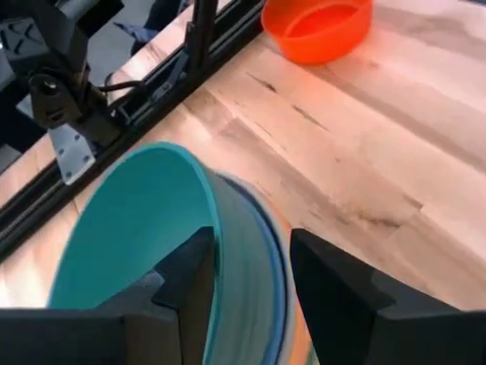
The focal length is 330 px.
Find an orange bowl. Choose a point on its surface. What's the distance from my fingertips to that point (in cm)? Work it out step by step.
Where the fingertips would meet: pixel (255, 243), depth ~ 11.0 cm
Orange bowl: pixel (307, 25), depth ~ 38.6 cm
Ahead = object depth - fingertip depth = 38.6 - 11.0 = 27.6 cm
Right of the fingertips ~ 8.7 cm
Down from the fingertips ~ -20.8 cm
Straight-line distance = sqrt(ahead**2 + right**2 + down**2) = sqrt(27.6**2 + 8.7**2 + (-20.8)**2) = 35.6 cm
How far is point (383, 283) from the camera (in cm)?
6.8
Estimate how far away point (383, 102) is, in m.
0.30
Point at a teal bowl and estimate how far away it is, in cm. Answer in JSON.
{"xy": [160, 197], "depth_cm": 18.6}
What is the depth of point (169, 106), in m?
0.42
